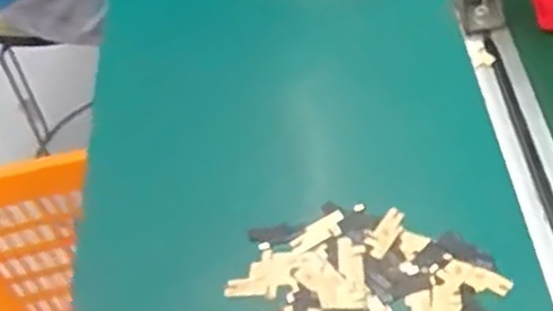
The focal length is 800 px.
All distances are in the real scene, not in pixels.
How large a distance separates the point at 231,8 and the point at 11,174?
435 mm

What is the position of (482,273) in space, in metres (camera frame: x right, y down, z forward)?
(0.131, 0.076, 0.507)

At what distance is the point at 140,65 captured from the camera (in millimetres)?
799

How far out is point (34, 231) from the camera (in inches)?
46.93

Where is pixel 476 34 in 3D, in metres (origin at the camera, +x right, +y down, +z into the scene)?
(0.164, -0.099, 0.641)

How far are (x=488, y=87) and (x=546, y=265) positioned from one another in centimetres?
16.4

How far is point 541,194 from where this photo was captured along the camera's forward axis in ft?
1.775

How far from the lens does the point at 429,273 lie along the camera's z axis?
517 millimetres

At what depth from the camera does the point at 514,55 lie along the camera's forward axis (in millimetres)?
611

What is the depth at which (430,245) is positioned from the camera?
20.91 inches

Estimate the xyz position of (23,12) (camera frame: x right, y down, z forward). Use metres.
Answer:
(-0.330, -0.192, 1.138)

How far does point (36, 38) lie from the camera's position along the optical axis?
46.51 inches

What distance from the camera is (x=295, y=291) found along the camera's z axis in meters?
0.532

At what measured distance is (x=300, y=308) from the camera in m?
0.520

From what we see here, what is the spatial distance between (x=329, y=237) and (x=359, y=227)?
0.022 metres
